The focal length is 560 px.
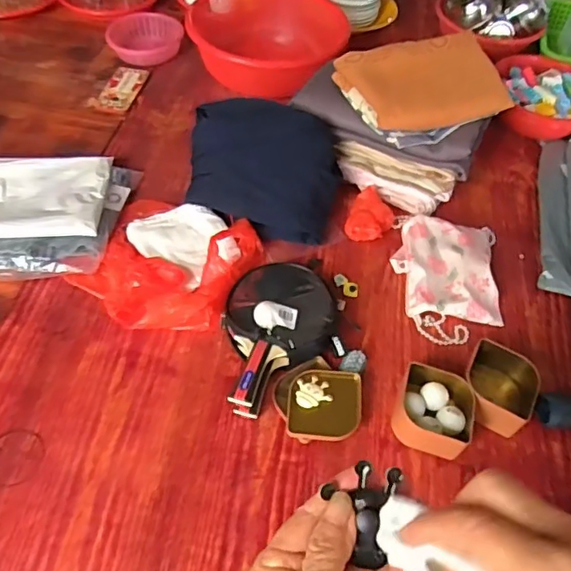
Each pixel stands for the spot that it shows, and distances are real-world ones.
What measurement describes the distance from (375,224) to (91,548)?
2.116 ft

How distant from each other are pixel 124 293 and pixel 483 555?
2.222 ft

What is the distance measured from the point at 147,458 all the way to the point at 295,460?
19.7cm

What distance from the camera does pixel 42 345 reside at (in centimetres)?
82.1

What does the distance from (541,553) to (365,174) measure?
0.865 meters

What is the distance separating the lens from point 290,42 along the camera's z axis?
50.21 inches

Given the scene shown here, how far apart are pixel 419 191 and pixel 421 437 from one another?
447 millimetres

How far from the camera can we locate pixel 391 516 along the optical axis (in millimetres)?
287

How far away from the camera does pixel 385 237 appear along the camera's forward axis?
3.279 ft

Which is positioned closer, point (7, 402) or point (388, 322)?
point (7, 402)

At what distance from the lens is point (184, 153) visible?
3.605 feet

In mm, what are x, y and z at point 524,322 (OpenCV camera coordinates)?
(382, 59, 896)

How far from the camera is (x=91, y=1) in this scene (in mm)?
1415

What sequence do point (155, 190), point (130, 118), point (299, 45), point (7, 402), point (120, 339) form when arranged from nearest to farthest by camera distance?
point (7, 402)
point (120, 339)
point (155, 190)
point (130, 118)
point (299, 45)

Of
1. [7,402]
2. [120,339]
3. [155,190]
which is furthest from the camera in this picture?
[155,190]

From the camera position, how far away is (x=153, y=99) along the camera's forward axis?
1188 millimetres

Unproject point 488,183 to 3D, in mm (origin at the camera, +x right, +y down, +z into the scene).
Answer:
(395, -199, 1092)

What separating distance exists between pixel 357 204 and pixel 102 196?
1.465ft

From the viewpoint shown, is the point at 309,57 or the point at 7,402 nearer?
the point at 7,402

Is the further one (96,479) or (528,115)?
(528,115)

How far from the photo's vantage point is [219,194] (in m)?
0.980

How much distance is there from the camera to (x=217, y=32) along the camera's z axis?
1.285 meters

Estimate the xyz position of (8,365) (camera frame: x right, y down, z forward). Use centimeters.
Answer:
(-39.5, 11.4, 79.5)
